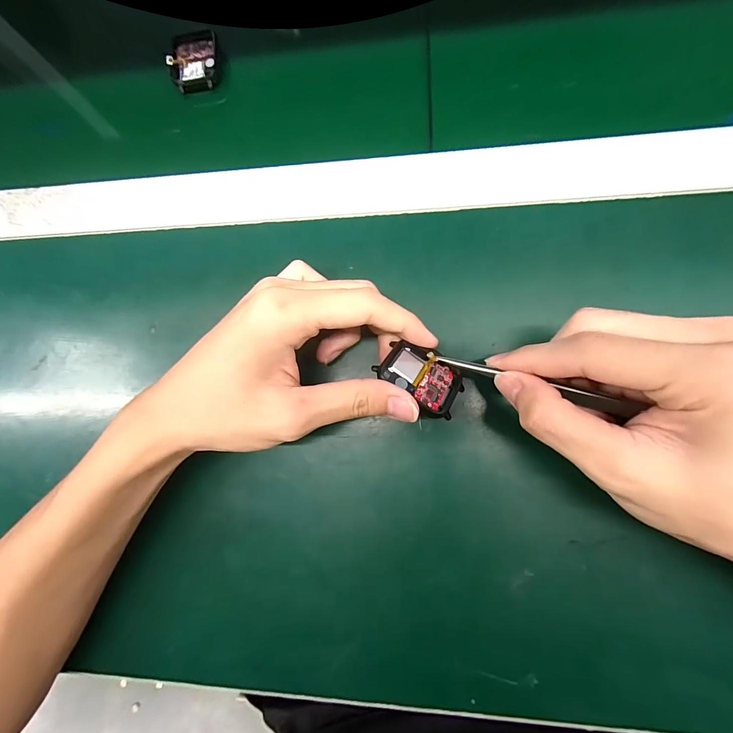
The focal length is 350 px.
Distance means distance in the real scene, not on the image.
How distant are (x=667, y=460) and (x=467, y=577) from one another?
0.125 metres

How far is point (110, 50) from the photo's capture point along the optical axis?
2.988 feet

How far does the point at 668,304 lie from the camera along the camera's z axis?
0.210m

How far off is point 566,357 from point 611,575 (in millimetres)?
135

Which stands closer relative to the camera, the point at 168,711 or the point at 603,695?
the point at 603,695

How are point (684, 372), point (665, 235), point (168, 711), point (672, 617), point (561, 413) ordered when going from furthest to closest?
point (168, 711) → point (665, 235) → point (672, 617) → point (561, 413) → point (684, 372)

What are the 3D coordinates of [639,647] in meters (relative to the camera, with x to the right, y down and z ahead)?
(0.149, 0.154, 0.191)

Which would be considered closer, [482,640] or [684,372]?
[684,372]

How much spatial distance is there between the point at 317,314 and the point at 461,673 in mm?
216

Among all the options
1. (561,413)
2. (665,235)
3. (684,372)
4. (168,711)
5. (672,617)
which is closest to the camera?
(684,372)

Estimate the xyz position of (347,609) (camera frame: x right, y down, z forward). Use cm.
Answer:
(-1.1, 14.4, 20.7)

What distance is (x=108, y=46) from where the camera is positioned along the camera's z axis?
2.967 feet

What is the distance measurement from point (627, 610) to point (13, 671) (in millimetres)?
332

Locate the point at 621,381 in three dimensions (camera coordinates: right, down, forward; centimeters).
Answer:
(10.4, 0.6, 14.3)

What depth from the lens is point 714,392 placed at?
12.4cm

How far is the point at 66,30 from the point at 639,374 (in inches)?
52.90

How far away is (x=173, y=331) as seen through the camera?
0.824 feet

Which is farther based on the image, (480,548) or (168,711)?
(168,711)

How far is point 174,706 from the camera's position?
38.45 inches

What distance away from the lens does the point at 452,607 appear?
0.203 m

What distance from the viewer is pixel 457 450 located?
0.220 metres

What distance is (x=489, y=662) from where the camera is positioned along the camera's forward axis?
19.7 cm

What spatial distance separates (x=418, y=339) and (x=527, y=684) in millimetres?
201
